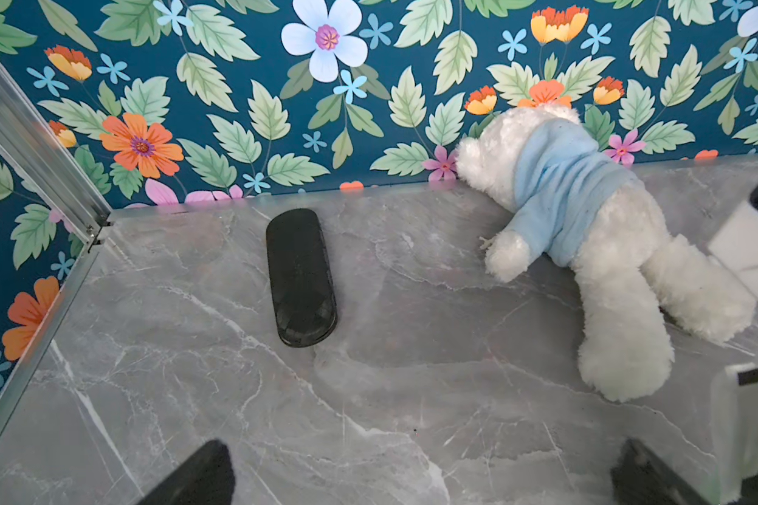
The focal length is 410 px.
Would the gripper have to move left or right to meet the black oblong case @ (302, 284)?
left
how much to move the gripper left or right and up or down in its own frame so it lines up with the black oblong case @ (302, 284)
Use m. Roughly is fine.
left by 0.13 and down by 0.14
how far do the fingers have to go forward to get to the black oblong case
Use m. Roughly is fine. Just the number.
0.28
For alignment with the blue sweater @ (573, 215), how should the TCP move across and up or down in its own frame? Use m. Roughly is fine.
right by 0.13 and down by 0.07
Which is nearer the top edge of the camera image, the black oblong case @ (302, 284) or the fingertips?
the black oblong case @ (302, 284)
